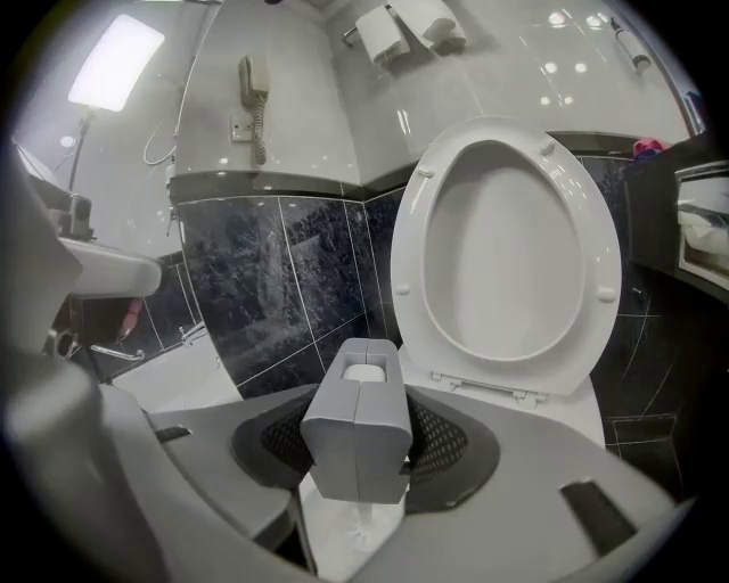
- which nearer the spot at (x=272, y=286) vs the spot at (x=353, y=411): the spot at (x=353, y=411)
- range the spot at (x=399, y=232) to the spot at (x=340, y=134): 53.5 centimetres
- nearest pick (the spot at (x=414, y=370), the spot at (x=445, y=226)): the spot at (x=445, y=226)
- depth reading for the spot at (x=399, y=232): 28.9 centimetres
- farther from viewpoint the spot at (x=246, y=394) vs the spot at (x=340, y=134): the spot at (x=340, y=134)
